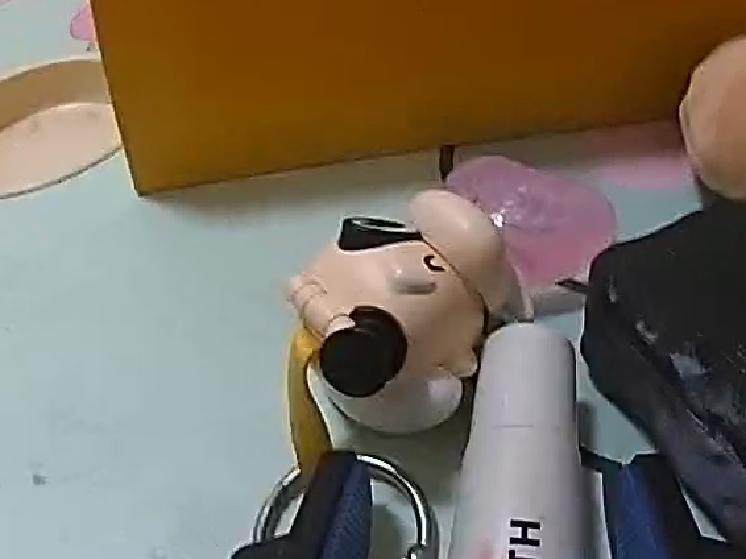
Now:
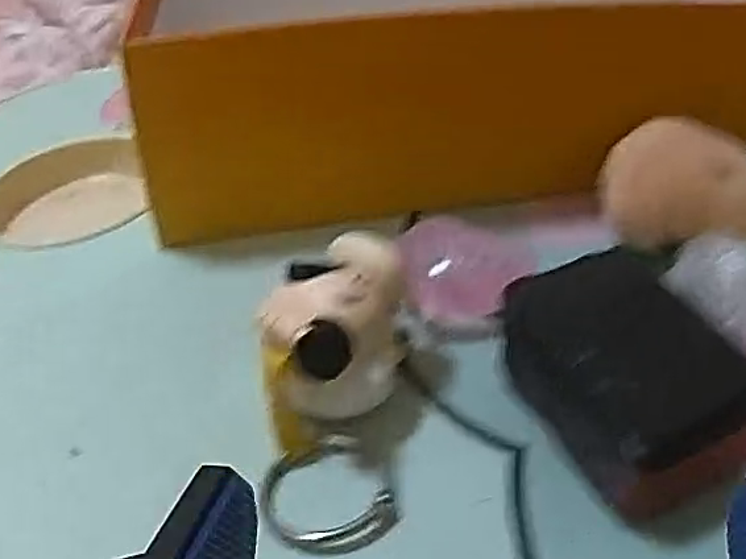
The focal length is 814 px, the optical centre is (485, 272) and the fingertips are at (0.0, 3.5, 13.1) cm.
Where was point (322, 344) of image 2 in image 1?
[366, 345]
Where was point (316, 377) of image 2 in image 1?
[356, 381]
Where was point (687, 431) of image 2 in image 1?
out of view
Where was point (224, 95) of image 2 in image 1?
[208, 1]
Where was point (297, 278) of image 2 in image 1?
[347, 246]
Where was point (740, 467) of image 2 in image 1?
out of view
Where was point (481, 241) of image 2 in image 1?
[546, 190]
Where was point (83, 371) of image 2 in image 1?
[47, 354]
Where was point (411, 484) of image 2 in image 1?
[474, 513]
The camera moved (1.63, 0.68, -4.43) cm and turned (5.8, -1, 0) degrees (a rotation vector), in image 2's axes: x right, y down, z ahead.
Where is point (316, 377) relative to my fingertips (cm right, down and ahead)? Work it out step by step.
In image 1: (356, 381)
Lens distortion: small
Corrected for the turn = (356, 381) rotated by (-5.8, 1, 0) degrees = (368, 466)
Parallax in y = 466 - 377 = 89 px
Pixels from centre = 466 - 272 = 194 px
Depth = (focal length × move down - pixels from centre × move ahead) / parallax = (814 × 0.68 - 194 × (-4.43)) / 89 = (553.52 - (-859.42)) / 89 = 1412.94 / 89 = 15.9 cm
Right of the camera = (x - centre x) × depth / focal length = (316 - 485) × 15.9 / 814 = -3.3 cm
Down from the camera = (y - centre y) × depth / focal length = (377 - 272) × 15.9 / 814 = 2.1 cm
Offset = (right, down, depth) - fingertips = (-3.3, 2.1, 15.9) - (0.0, 3.5, 13.1) = (-3.3, -1.4, 2.8) cm
Between the fingers? no
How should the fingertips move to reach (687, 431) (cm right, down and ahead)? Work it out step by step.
In image 1: out of view, so can't triangulate
Estimated depth ≈ 14.7 cm
Right of the camera ≈ 3.8 cm
Down from the camera ≈ 3.0 cm
Offset = (right, down, depth) - fingertips = (3.8, 3.0, 14.7) - (0.0, 3.5, 13.1) = (3.8, -0.5, 1.6) cm
Between the fingers? no
